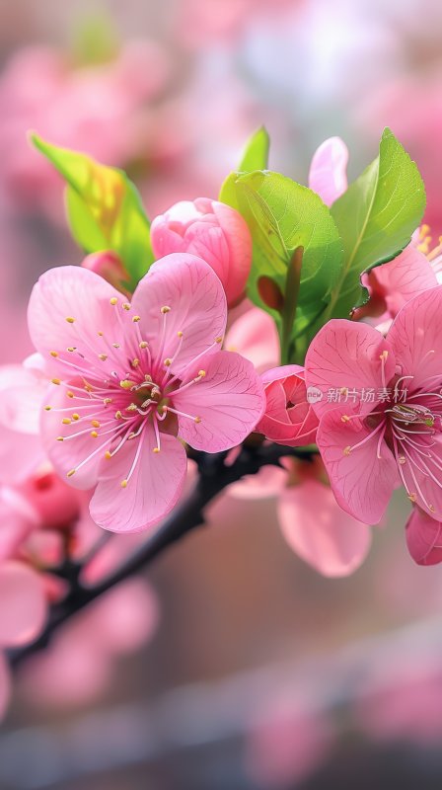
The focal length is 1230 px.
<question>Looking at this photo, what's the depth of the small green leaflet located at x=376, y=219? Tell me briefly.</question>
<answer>Somewhere near 18.7 centimeters.</answer>
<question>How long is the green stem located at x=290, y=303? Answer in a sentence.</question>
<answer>I'd put the green stem located at x=290, y=303 at 1.8 centimeters.</answer>
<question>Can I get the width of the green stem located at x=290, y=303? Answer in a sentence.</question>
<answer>I'd put it at 0.2 centimeters.</answer>
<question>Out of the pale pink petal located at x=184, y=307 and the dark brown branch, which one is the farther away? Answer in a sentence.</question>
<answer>The dark brown branch is the more distant one.</answer>
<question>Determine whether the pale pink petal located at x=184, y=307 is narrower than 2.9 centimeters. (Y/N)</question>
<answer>Y</answer>
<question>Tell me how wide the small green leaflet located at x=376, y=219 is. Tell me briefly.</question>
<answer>Around 1.3 centimeters, I'd say.</answer>
